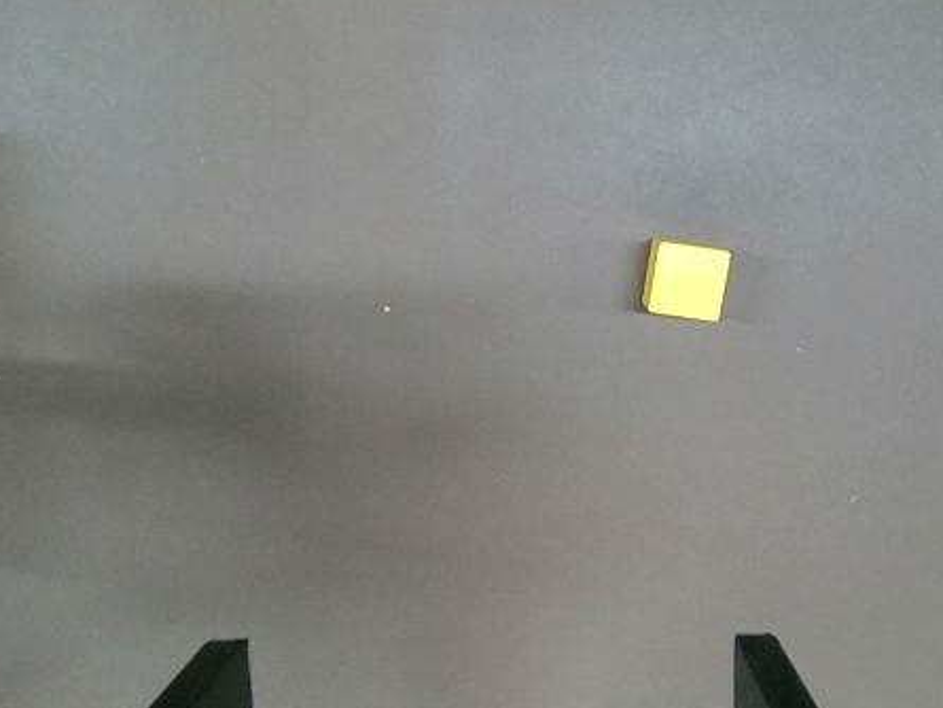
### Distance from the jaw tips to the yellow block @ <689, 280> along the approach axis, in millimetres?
About 412 mm.

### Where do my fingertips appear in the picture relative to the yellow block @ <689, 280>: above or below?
In the picture, the fingertips are below the yellow block @ <689, 280>.

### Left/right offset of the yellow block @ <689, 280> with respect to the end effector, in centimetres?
For the yellow block @ <689, 280>: 11.3 cm to the right.

